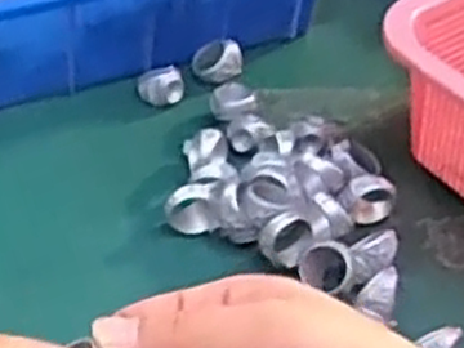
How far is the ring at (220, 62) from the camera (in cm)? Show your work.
Endpoints: (190, 62), (243, 62)
Real size ≈ 2.9 cm
Size in pixels = 243 − 190 = 53 px
Focal length ≈ 960 px
Depth = focal length × real size ÷ size in pixels = 960 × 2.9 ÷ 53 = 52.5 cm
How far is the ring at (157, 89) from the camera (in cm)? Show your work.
Endpoints: (136, 87), (184, 87)
Real size ≈ 2.7 cm
Size in pixels = 184 − 136 = 48 px
Depth = focal length × real size ÷ size in pixels = 960 × 2.7 ÷ 48 = 54.0 cm
